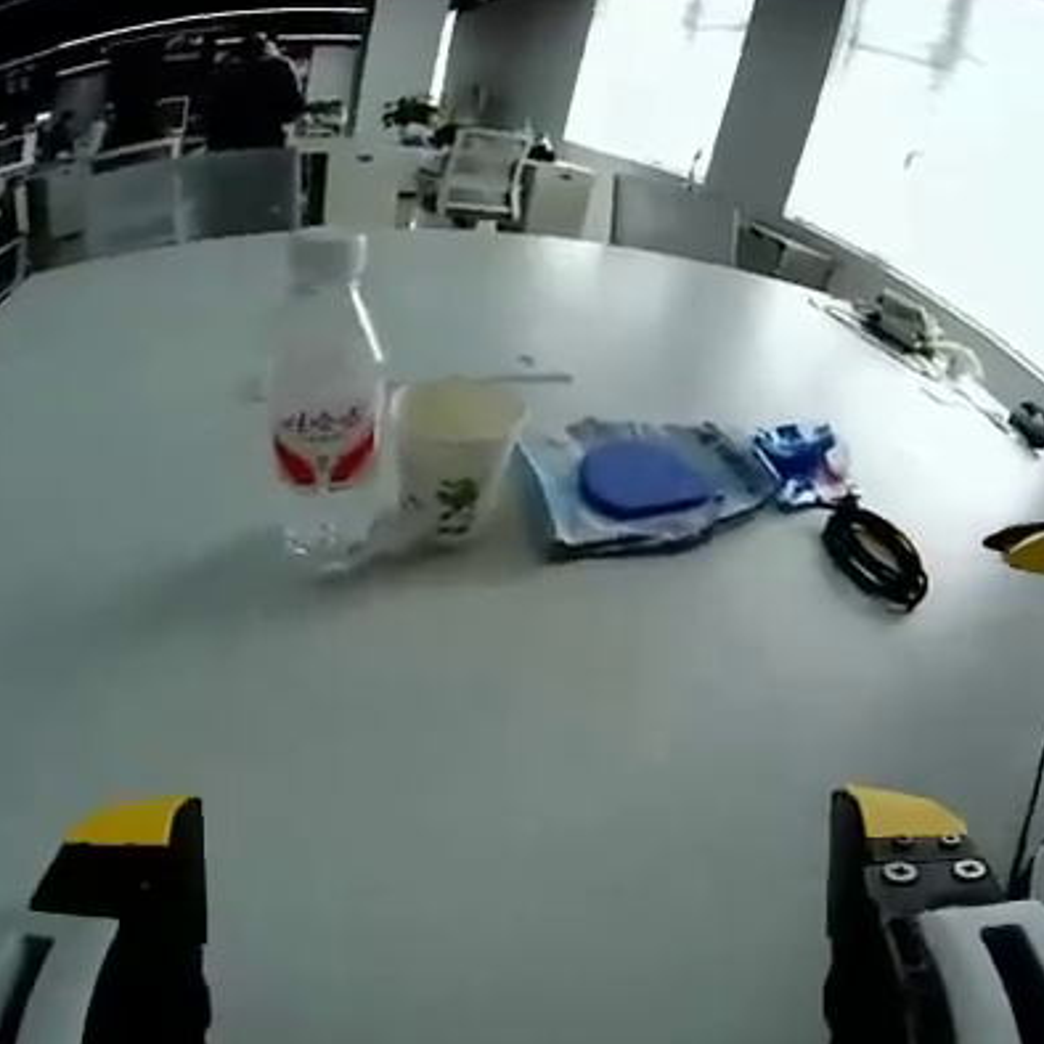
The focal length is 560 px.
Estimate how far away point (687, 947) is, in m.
0.18
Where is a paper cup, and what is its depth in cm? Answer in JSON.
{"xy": [451, 507], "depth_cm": 29.6}
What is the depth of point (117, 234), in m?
0.69
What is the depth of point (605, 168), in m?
3.25
